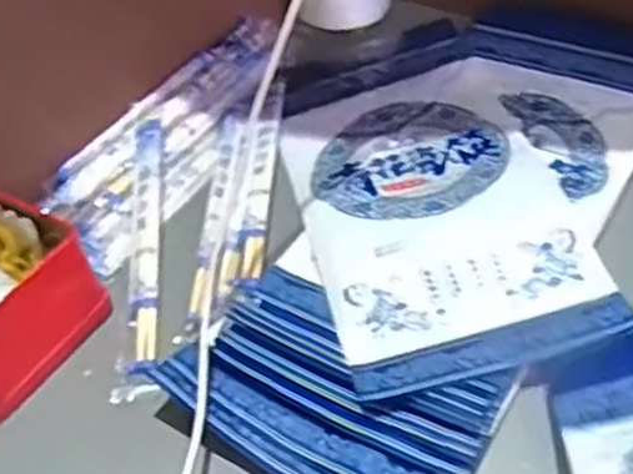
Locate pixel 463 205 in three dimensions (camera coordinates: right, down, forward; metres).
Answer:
(0.086, -0.019, 0.523)

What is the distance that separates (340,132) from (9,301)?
24.9 cm

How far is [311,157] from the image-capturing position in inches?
23.50

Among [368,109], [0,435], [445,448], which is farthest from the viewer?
[368,109]

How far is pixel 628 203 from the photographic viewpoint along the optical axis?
0.556 m

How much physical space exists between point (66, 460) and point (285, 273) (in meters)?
0.159

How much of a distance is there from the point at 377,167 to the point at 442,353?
6.10 inches

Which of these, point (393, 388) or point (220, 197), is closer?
point (393, 388)

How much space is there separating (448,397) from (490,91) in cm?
24.8

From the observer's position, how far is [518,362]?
0.448m

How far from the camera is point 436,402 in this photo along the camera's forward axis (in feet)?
1.440

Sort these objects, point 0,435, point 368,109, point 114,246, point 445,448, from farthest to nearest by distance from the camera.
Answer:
point 368,109
point 114,246
point 0,435
point 445,448

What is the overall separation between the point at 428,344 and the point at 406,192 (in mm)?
112

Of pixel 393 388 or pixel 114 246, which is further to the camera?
pixel 114 246

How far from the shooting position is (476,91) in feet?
1.992

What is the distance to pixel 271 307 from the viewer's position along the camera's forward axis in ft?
1.629

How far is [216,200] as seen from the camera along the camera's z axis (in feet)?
1.877

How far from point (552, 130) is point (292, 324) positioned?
0.734ft

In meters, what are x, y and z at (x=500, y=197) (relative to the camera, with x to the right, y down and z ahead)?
(0.108, -0.023, 0.523)

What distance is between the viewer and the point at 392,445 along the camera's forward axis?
1.409 ft

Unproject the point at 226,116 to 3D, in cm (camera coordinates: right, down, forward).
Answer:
(-6.3, -8.5, 63.6)

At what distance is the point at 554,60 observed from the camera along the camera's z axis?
60.9 centimetres
